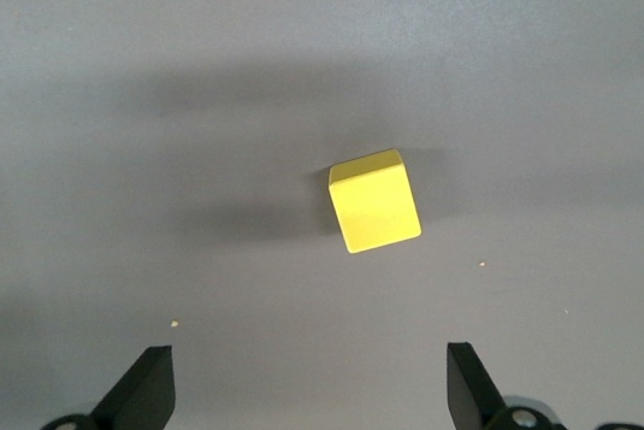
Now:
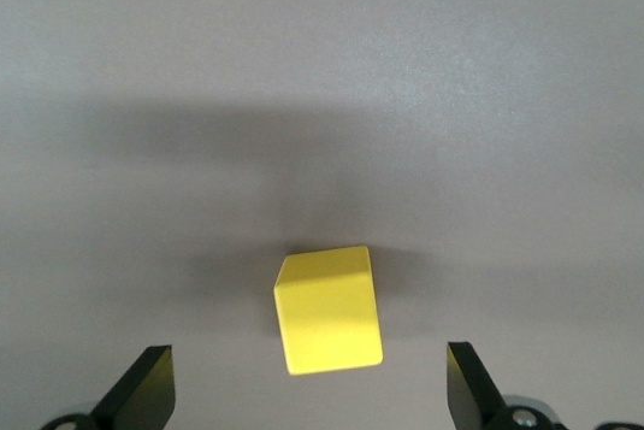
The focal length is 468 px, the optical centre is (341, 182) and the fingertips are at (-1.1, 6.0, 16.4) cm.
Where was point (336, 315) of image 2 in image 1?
[380, 202]
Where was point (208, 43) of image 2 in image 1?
out of view
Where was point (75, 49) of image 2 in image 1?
[132, 18]
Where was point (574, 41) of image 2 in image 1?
out of view
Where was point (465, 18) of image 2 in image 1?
out of view
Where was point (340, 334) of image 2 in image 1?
[385, 216]
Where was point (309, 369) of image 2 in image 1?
[364, 247]
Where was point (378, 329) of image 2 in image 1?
[414, 208]
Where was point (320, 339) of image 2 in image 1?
[370, 222]
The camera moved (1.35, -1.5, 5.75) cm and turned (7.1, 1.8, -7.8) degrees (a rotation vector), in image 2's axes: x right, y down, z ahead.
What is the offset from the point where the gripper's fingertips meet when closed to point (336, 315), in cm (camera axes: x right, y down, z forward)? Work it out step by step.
Same point in image 1: (380, 202)
Lens distortion: small
With the camera's turn undone = (380, 202) rotated by (-7.1, -1.8, 7.8) degrees = (359, 265)
Shift in y = 265 - 315 = -50 px
Pixels from centre = 265 - 182 = 83 px
Depth = (focal length × move down - pixels from centre × move ahead) / shift = (468 × (-1.5) - 83 × 5.75) / (-50) = (-702 - 477.25) / (-50) = -1179.25 / (-50) = 23.6 cm
Right of the camera = (x - centre x) × depth / focal length = (336 - 341) × 23.6 / 468 = -0.3 cm
Down from the camera = (y - centre y) × depth / focal length = (315 - 182) × 23.6 / 468 = 6.7 cm
From the fingertips = (right, down, depth) - fingertips = (-0.3, 6.7, 23.6) - (-1.1, 6.0, 16.4) = (0.8, 0.7, 7.2) cm
Is that point where the fingertips would close? no
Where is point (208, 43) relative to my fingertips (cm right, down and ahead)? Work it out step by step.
Same point in image 1: out of view, so can't triangulate
Depth ≈ 25.2 cm
Right of the camera = (x - centre x) × depth / focal length = (208 - 341) × 25.2 / 468 = -7.2 cm
Down from the camera = (y - centre y) × depth / focal length = (43 - 182) × 25.2 / 468 = -7.5 cm
From the fingertips = (right, down, depth) - fingertips = (-7.2, -7.5, 25.2) - (-1.1, 6.0, 16.4) = (-6.1, -13.5, 8.8) cm
Is that point where the fingertips would close? no
